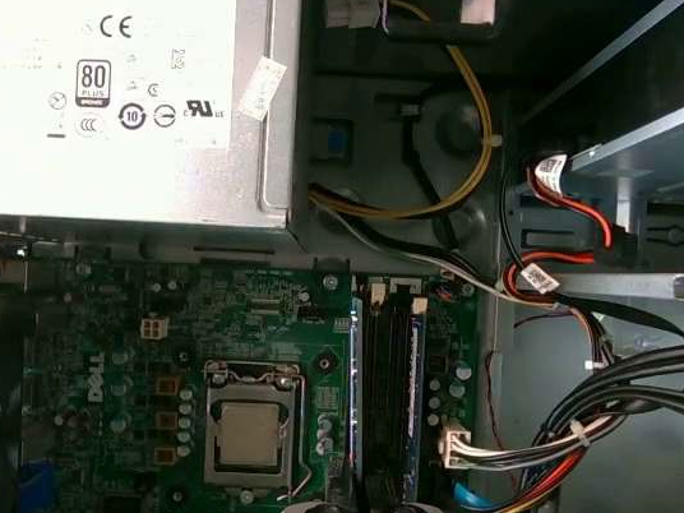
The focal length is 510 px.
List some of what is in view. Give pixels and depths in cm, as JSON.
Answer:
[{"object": "processor socket", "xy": [249, 434], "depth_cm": 25.7}]

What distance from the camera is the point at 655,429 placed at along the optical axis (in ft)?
0.958

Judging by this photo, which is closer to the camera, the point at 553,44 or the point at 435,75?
the point at 553,44

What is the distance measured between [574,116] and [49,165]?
0.197 m

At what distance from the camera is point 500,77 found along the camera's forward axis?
0.887 ft

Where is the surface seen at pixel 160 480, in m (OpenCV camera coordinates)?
(-0.097, 0.119, 0.260)

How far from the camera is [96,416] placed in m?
0.260

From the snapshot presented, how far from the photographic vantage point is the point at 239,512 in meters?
0.261

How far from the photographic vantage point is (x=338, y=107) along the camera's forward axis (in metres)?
0.283

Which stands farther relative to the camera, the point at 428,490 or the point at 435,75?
the point at 435,75

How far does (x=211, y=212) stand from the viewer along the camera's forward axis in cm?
12.7

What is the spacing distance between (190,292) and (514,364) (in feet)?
0.600

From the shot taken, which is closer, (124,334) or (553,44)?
(553,44)

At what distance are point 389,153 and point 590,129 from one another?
107 mm

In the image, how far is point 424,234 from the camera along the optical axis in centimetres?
27.9

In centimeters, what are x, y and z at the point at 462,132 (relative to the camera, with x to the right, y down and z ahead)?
(6.6, -6.8, 28.4)

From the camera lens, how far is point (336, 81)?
11.18 inches

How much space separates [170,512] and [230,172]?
0.215 metres
